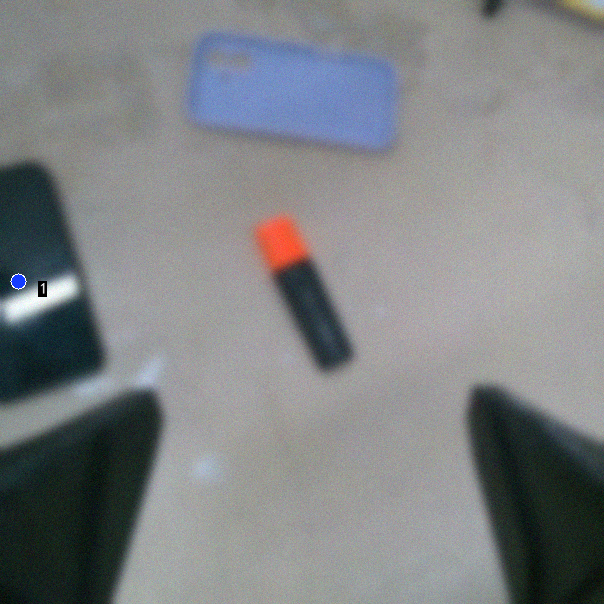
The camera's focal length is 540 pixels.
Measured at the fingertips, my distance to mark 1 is 269 millimetres.
